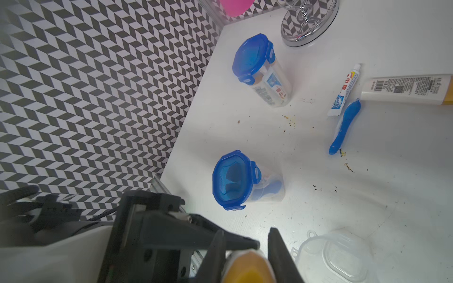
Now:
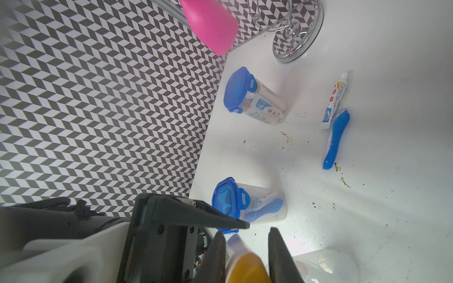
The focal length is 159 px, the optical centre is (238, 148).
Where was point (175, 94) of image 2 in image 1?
[157, 56]
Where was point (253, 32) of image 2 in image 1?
[256, 9]
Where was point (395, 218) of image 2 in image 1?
[394, 200]
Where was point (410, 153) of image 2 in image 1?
[413, 144]
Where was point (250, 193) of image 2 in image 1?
[260, 169]
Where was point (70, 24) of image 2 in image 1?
out of view
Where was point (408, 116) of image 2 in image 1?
[414, 112]
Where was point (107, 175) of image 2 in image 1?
[54, 139]
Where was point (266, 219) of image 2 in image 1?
[267, 199]
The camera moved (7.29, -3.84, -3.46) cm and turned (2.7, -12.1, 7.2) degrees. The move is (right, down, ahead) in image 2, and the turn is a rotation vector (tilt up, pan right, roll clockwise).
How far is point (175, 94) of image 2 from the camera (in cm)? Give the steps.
Same point in image 1: (157, 56)
Lens distortion: small, but non-square pixels can throw off triangulation
Depth by eye ≈ 69.9 cm
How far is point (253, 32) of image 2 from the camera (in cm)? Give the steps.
Same point in image 1: (256, 9)
Lens distortion: small, but non-square pixels can throw off triangulation
Depth by eye ≈ 58.6 cm
